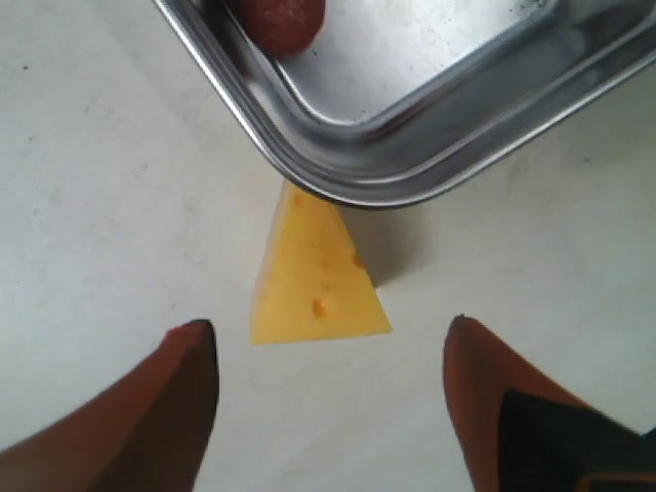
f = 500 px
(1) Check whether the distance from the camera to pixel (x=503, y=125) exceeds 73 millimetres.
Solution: yes
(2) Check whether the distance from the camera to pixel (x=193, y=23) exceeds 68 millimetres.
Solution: yes
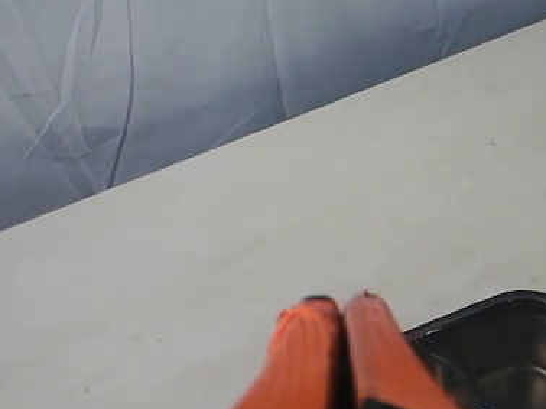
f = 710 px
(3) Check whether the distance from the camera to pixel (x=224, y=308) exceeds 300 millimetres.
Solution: yes
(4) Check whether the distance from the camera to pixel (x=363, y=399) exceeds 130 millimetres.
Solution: no
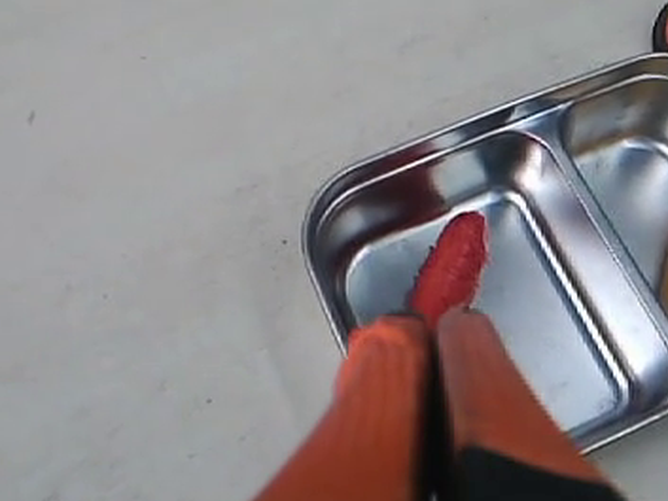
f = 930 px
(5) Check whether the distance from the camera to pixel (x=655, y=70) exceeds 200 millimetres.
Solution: yes
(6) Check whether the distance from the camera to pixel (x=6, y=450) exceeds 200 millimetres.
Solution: yes
